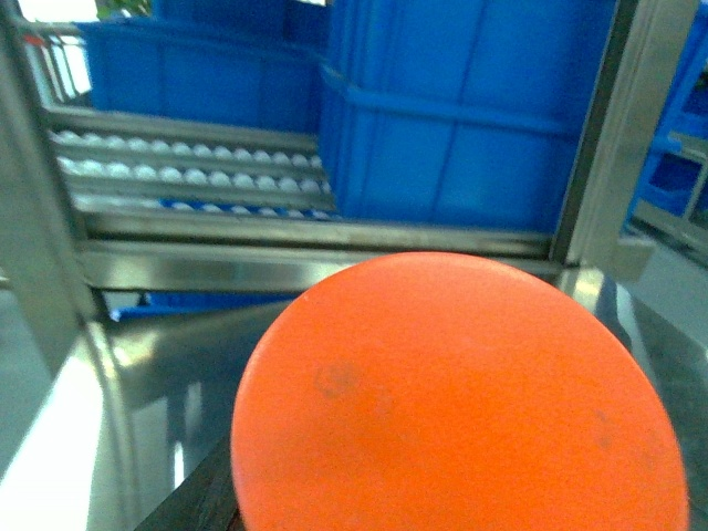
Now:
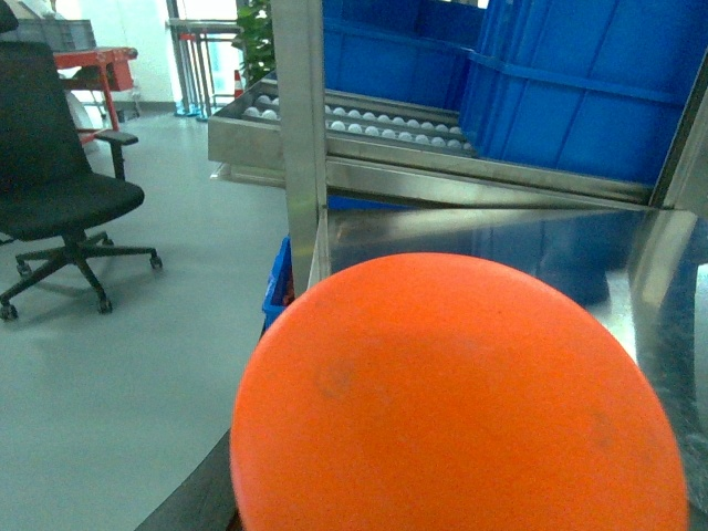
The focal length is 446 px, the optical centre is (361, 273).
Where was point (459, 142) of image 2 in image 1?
[316, 183]
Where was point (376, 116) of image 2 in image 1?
[213, 151]
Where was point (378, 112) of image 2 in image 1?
[218, 143]
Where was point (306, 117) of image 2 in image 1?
[19, 194]
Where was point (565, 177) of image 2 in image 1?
[445, 235]
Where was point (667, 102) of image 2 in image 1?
[558, 132]
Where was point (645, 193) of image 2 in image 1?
[543, 245]
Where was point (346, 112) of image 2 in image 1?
[172, 148]
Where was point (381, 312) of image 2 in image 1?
moved
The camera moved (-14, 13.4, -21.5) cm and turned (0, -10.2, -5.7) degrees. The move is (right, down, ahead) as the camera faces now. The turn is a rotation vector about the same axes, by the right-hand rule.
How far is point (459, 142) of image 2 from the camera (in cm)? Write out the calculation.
Same point in image 1: (316, 183)
Lens distortion: small
With the camera's turn undone = (316, 183) rotated by (0, 10.2, 5.7) degrees = (405, 183)
Disparity in x = 405 − 459 = -54 px
Pixels from centre = 405 − 361 = 44 px
Depth = (focal length × move right − pixels from centre × move ahead) / disparity = (446 × (-14) − 44 × (-21.5)) / (-54) = (-6244 − (-946)) / (-54) = -5298 / (-54) = 98.1 cm
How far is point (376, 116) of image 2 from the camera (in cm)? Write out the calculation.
Same point in image 1: (213, 151)
Lens distortion: small
With the camera's turn undone = (213, 151) rotated by (0, 10.2, 5.7) degrees = (309, 146)
Disparity in x = 309 − 376 = -67 px
Pixels from centre = 309 − 361 = -52 px
Depth = (focal length × move right − pixels from centre × move ahead) / disparity = (446 × (-14) − (-52) × (-21.5)) / (-67) = (-6244 − 1118) / (-67) = -7362 / (-67) = 109.9 cm
